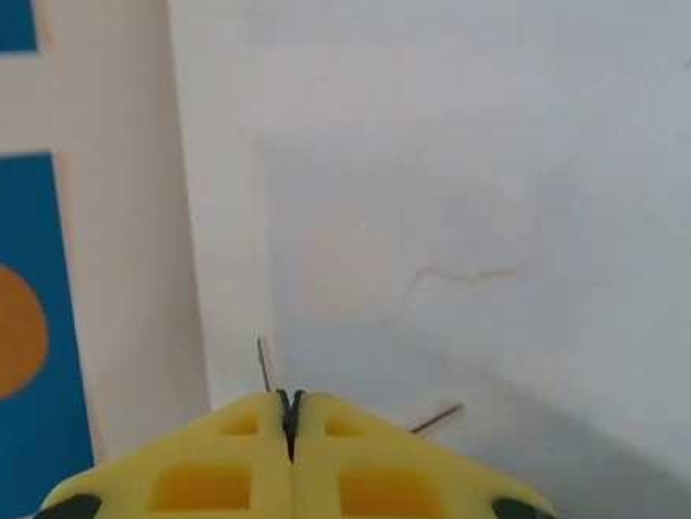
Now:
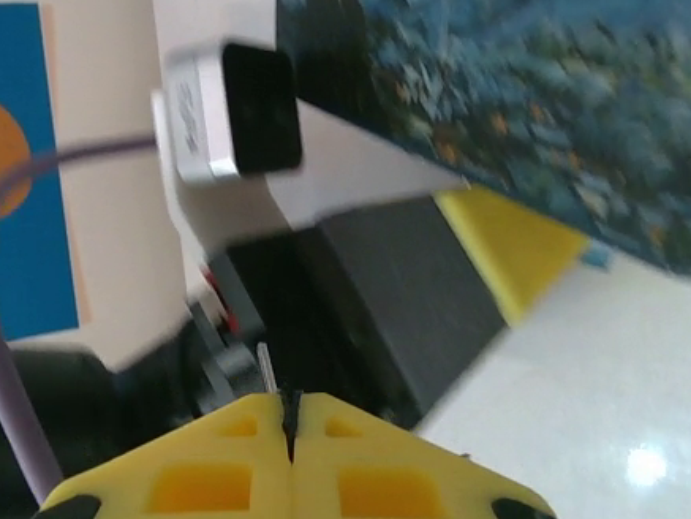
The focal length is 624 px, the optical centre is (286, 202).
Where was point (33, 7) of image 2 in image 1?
[46, 157]
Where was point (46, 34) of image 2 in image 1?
[61, 186]
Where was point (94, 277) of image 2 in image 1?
[112, 441]
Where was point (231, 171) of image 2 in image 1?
out of view
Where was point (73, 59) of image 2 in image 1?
[90, 211]
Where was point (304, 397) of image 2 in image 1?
on the gripper
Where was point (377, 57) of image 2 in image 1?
out of view
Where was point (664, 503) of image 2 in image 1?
out of view
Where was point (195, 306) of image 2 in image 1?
out of view
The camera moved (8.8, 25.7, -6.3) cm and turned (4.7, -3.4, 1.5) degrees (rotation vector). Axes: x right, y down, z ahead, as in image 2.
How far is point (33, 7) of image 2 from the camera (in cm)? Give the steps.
In image 1: (46, 157)
Lens distortion: small
With the camera's turn undone = (46, 157) rotated by (-4.7, 3.4, -1.5) degrees = (88, 214)
Parallax in y = 214 − 7 = 207 px
Pixels from centre = 214 − 202 = 12 px
Depth = (focal length × move down − pixels from centre × move ahead) / parallax = (624 × 25.7 − 12 × (-6.3)) / 207 = (16036.8 − (-75.6)) / 207 = 16112.4 / 207 = 77.8 cm
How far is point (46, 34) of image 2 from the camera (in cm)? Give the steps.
In image 1: (61, 186)
Lens distortion: small
With the camera's turn undone = (61, 186) rotated by (-4.7, 3.4, -1.5) degrees = (102, 242)
Parallax in y = 242 − 34 = 208 px
Pixels from centre = 242 − 202 = 40 px
Depth = (focal length × move down − pixels from centre × move ahead) / parallax = (624 × 25.7 − 40 × (-6.3)) / 208 = (16036.8 − (-252)) / 208 = 16288.8 / 208 = 78.3 cm
